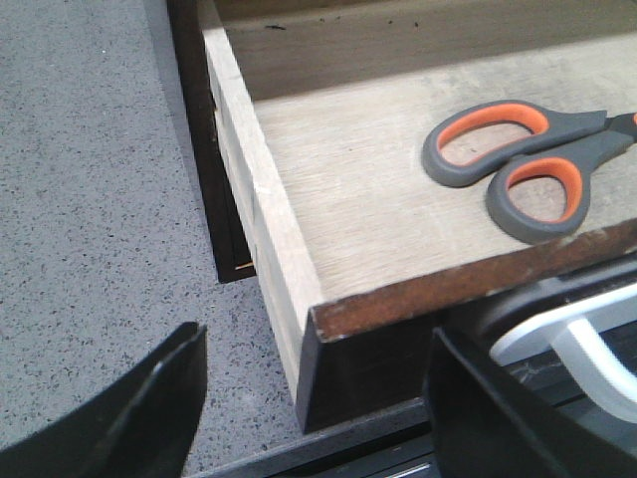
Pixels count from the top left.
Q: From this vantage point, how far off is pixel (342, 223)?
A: Approx. 22.1 centimeters
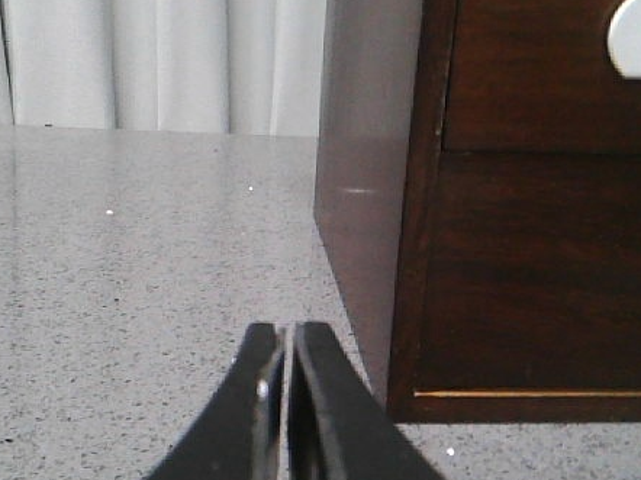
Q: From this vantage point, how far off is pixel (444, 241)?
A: Approx. 28.3 centimeters
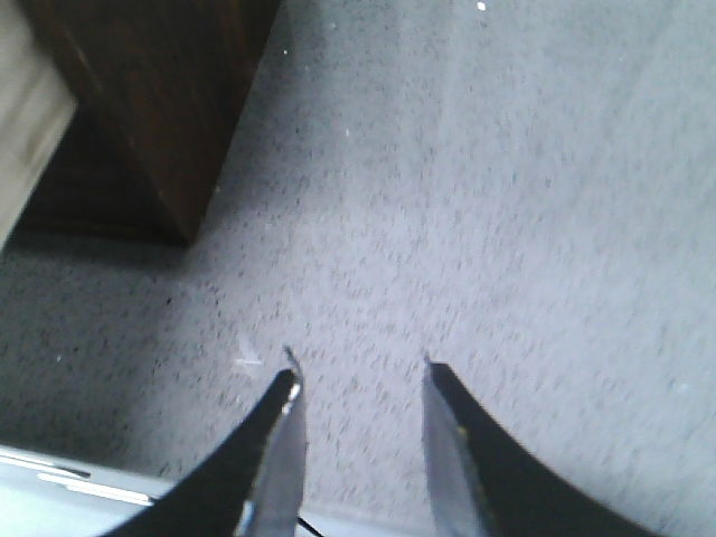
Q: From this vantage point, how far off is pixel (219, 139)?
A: Approx. 35.1 centimeters
